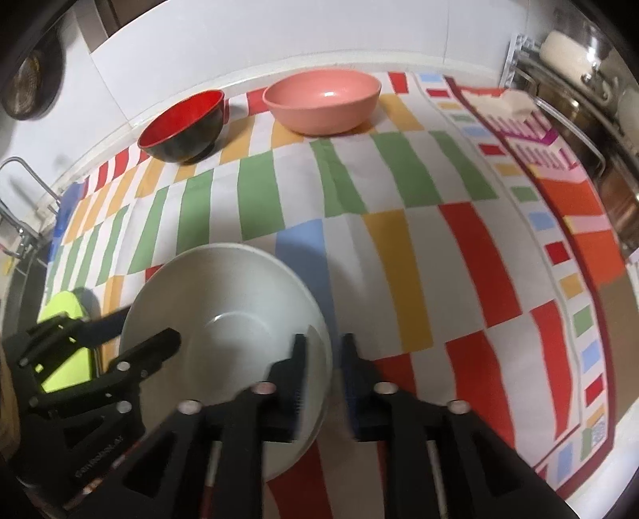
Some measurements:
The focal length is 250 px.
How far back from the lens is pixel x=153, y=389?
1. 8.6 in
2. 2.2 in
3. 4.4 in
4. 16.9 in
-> 3. 4.4 in
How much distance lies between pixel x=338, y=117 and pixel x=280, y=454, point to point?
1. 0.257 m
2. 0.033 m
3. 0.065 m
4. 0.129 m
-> 1. 0.257 m
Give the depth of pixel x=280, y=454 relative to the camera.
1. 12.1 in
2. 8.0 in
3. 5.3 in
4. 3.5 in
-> 4. 3.5 in
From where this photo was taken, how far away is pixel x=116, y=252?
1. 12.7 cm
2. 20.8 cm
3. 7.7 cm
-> 2. 20.8 cm
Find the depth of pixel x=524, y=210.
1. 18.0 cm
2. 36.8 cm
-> 1. 18.0 cm
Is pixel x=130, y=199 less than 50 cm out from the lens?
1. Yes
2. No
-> 1. Yes
